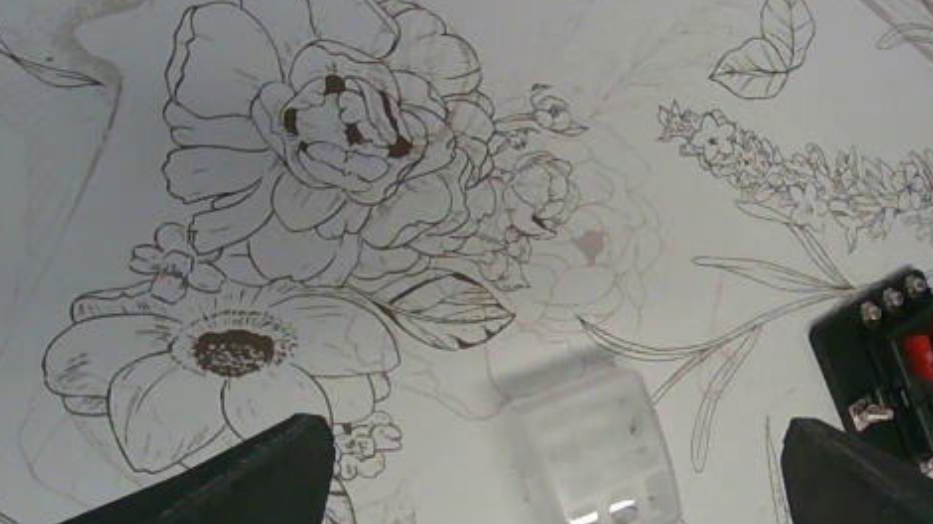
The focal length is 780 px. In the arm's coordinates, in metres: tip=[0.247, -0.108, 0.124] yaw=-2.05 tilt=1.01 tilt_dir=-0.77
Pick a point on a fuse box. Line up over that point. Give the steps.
Fuse box: pixel (912, 380)
Spot straight below the gripper: (402, 415)
Offset right in the image ≈ 0.208 m
Offset up in the image ≈ 0.011 m
Image right, in the arm's axes = (cos(yaw), sin(yaw)) = (cos(-2.05), sin(-2.05)) = (-0.461, -0.887)
Image up, in the arm's axes = (-sin(yaw), cos(yaw)) = (0.887, -0.461)
Move = offset right × image right + offset up × image up = 0.208 × (-0.461, -0.887) + 0.011 × (0.887, -0.461) = (-0.086, -0.190) m
New position = tip + move = (0.247, -0.108) + (-0.086, -0.190) = (0.161, -0.298) m
Length of the move = √((-0.086)² + (-0.190)²) = 0.209 m
Lined up to begin with (within 0.02 m)? 0.209 ≥ 0.02, so no
